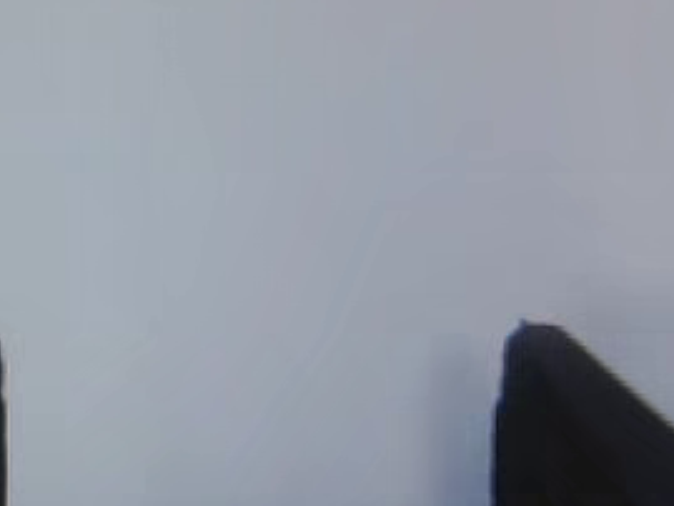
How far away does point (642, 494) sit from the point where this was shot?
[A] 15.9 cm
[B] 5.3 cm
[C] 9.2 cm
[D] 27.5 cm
C
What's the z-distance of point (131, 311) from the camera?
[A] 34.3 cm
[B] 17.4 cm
A
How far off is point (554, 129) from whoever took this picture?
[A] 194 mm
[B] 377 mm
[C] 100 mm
B
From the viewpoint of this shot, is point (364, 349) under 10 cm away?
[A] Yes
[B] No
B
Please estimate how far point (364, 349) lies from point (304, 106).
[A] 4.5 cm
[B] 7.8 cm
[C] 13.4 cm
B
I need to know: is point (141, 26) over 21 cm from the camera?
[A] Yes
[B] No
A
